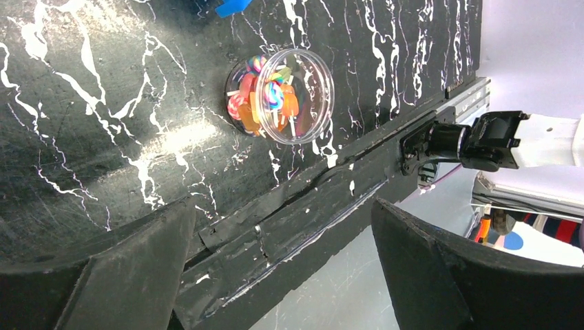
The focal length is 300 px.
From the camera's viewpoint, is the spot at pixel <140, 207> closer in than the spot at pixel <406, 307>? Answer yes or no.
No
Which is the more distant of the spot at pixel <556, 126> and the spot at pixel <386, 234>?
The spot at pixel <556, 126>
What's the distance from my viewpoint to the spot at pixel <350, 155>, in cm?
About 42.8 centimetres
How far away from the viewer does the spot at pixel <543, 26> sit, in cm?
About 58.2 centimetres
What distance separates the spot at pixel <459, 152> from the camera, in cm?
About 48.5 centimetres
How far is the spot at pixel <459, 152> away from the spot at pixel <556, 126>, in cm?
About 12.5 centimetres
